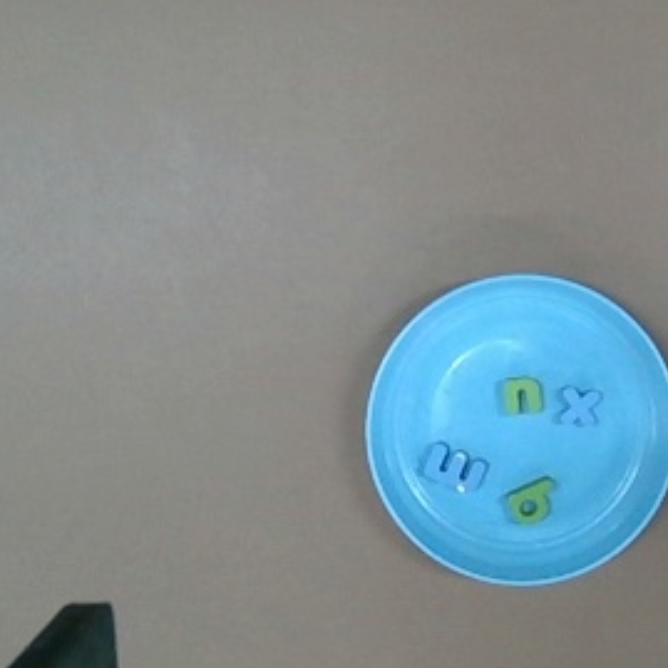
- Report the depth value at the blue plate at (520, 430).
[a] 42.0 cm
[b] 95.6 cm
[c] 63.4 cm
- [c] 63.4 cm
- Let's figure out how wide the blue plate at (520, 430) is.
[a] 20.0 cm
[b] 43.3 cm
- [a] 20.0 cm
